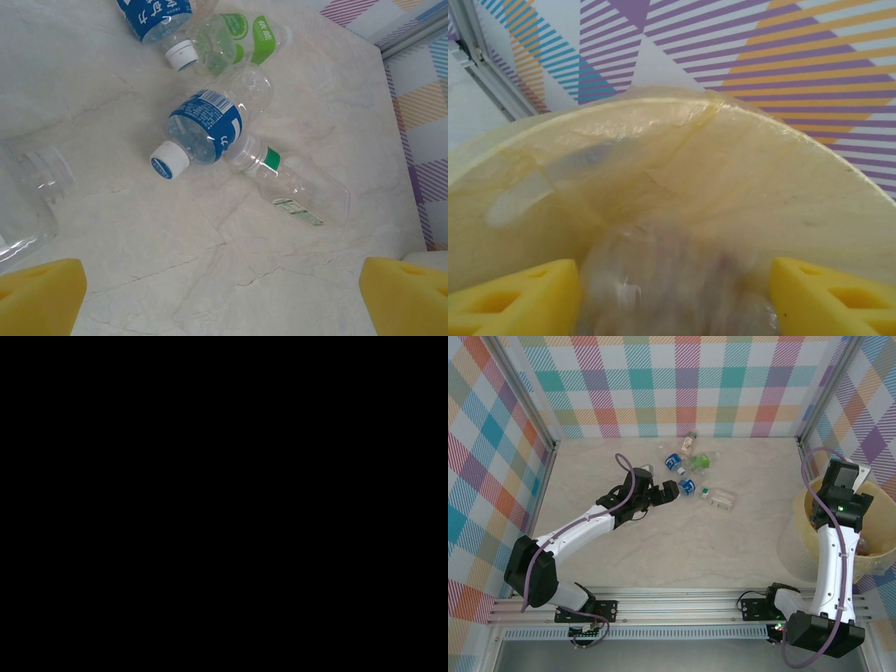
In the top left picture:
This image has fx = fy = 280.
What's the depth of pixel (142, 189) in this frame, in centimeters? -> Estimated at 26.2 cm.
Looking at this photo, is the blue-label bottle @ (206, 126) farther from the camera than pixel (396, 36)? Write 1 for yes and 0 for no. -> 0
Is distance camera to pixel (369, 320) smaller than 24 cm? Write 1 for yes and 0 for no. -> 0
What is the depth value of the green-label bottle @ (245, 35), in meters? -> I'd estimate 0.311 m.
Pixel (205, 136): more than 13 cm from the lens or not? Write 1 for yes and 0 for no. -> 1
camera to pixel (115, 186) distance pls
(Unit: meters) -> 0.250 m, roughly.
